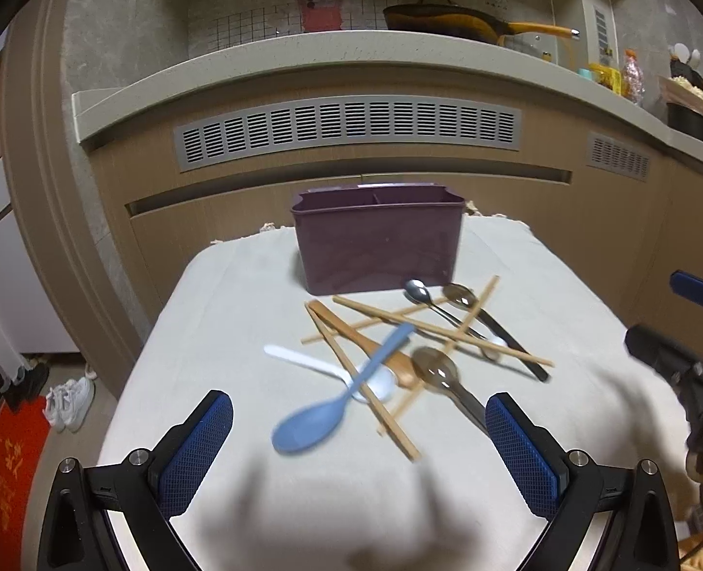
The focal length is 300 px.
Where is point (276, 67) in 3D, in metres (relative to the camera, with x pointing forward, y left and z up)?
(0.330, 0.107, 0.309)

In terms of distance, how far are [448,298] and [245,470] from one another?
0.871ft

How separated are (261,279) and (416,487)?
0.306m

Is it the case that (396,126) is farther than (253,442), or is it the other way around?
(396,126)

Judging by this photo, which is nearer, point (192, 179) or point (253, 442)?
point (253, 442)

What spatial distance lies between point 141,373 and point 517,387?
0.370 m

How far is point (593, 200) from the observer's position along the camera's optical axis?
0.490 metres

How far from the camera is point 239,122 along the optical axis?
1.273ft

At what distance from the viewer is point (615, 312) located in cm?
70.2

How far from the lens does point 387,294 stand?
0.341 meters

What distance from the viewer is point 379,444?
19.1 centimetres

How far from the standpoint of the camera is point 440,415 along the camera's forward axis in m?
0.207

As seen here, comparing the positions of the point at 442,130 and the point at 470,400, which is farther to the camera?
the point at 442,130

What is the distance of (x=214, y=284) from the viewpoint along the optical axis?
15.01 inches

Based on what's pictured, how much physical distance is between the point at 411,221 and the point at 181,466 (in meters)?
0.285

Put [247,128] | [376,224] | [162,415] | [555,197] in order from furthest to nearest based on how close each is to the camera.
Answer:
[555,197], [247,128], [376,224], [162,415]

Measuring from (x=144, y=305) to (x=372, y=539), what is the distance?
637 millimetres

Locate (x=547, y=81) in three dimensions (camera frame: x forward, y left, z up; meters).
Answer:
(0.340, -0.332, 0.359)

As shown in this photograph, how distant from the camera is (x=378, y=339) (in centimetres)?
28.2

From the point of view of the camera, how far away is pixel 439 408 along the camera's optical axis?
0.697 feet

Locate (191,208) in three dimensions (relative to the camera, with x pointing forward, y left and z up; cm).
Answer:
(45.6, 27.8, 13.7)

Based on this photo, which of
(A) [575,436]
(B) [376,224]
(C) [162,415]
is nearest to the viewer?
(A) [575,436]

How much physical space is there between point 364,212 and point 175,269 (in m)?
0.422
